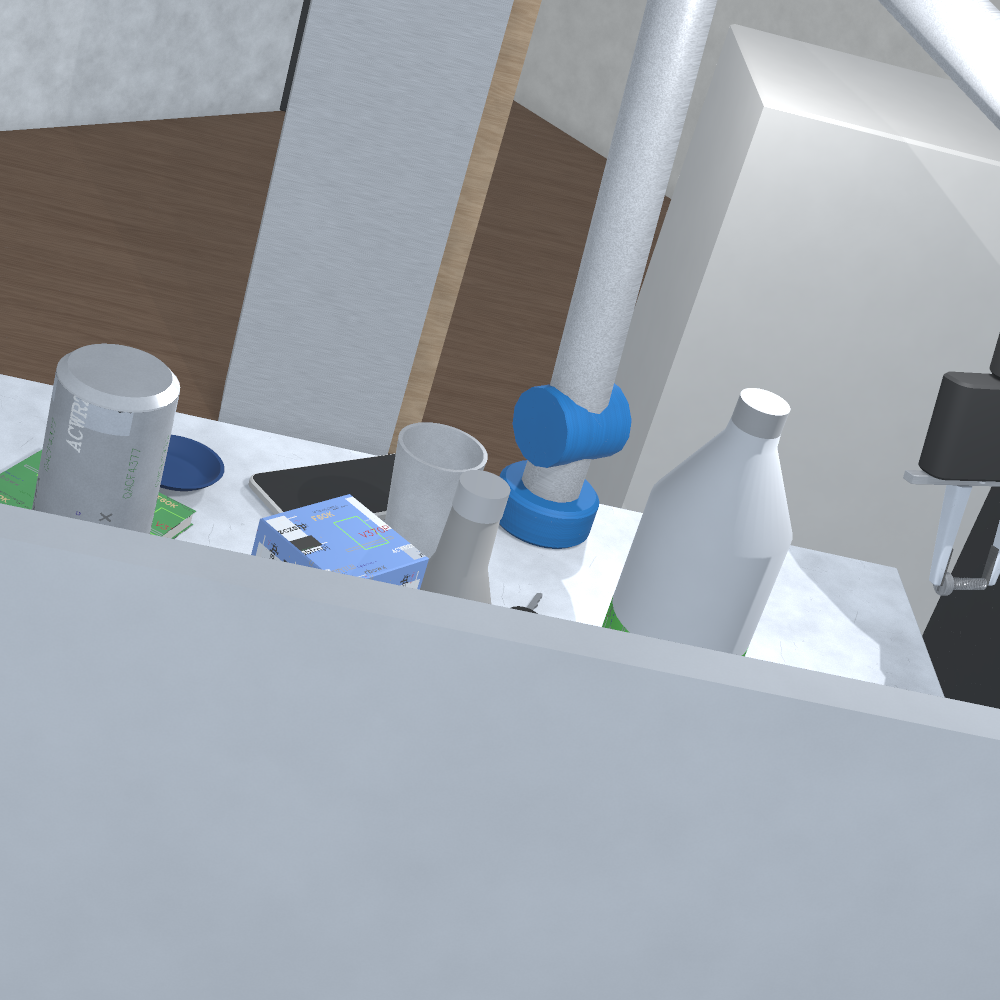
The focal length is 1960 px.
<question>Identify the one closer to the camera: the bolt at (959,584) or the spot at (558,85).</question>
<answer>the bolt at (959,584)</answer>
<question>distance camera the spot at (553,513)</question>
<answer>1.51 m</answer>
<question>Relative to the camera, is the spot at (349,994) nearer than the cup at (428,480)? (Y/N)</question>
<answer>Y</answer>
